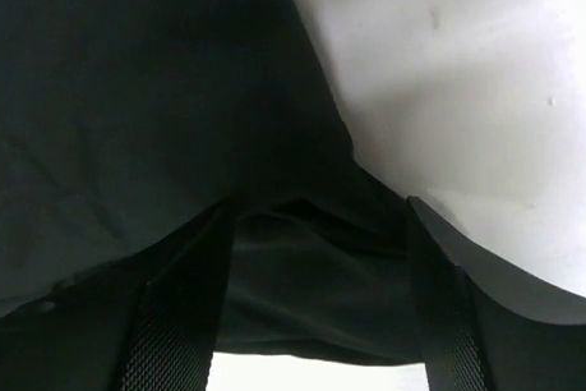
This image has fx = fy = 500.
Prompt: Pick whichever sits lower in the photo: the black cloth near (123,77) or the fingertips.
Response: the fingertips

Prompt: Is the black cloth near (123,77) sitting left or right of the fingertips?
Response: left

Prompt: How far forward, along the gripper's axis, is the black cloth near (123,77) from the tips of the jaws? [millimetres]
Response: 43

